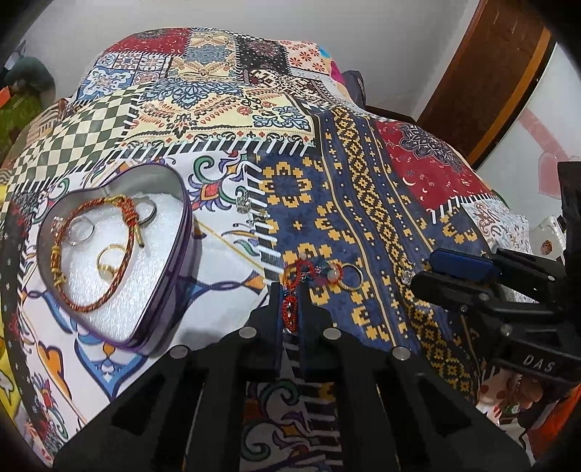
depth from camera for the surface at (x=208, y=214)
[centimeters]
About 14.0 centimeters from the camera.
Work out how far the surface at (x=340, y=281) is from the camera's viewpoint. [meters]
Depth: 0.136 meters.
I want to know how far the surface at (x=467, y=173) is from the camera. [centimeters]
It's roughly 21.7 centimeters from the lens.
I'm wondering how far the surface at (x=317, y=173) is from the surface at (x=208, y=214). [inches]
Close to 3.8 inches.
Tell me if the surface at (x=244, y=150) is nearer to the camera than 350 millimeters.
yes
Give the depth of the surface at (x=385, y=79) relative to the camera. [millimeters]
1366 millimeters or so.
